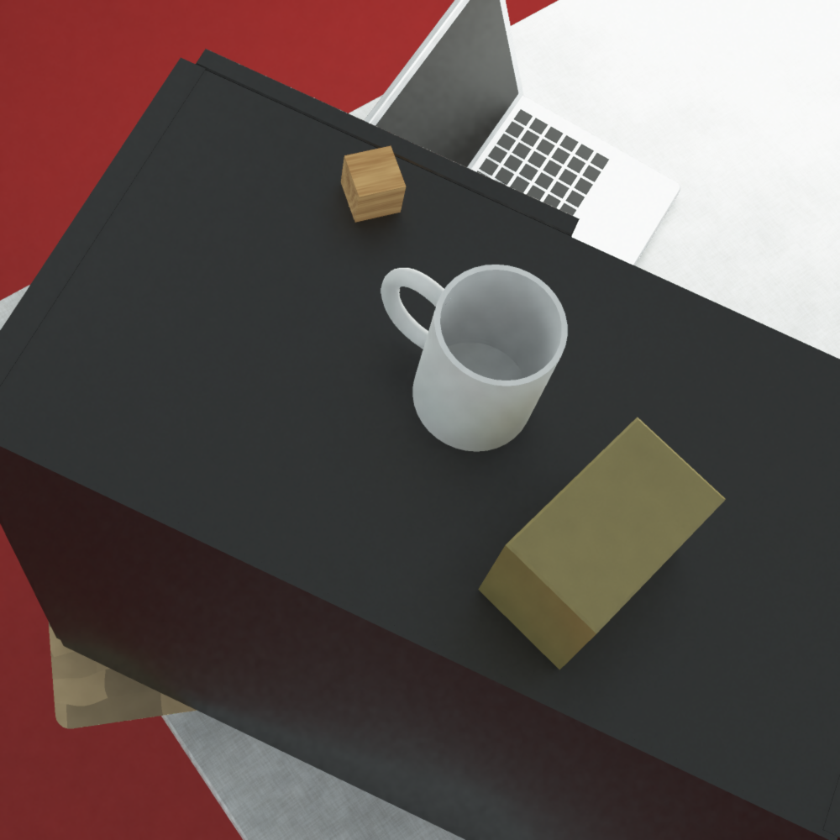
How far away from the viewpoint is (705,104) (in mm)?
1538

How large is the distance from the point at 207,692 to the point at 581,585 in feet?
1.754

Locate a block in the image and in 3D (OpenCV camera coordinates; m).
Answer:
(598,542), at (0.088, 0.060, 0.678)

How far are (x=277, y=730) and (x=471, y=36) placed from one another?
0.692 metres

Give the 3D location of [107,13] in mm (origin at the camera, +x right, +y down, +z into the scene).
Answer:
(-508, -659, 2239)

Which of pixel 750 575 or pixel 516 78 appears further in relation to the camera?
pixel 516 78

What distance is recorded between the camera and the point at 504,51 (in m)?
1.426

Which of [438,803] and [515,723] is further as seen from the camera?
[438,803]

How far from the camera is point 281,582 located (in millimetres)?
741

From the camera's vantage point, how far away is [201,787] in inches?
70.76

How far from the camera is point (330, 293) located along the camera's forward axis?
2.643 ft

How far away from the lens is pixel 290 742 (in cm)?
115.3

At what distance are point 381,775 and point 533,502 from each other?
0.423 metres

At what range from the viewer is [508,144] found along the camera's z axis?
1468 mm

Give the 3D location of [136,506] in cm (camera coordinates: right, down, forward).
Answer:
(-15.2, 4.7, 74.2)

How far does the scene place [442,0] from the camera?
2.335 meters

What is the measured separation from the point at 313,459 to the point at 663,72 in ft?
3.099

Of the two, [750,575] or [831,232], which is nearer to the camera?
[750,575]
